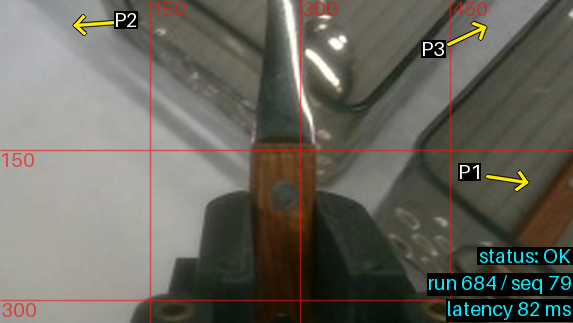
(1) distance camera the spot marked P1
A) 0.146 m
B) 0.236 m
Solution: B
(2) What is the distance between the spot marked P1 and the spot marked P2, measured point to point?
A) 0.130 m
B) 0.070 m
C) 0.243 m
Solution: C
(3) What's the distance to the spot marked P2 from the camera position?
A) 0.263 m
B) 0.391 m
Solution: A
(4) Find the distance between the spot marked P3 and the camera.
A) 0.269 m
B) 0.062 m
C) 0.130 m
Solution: A
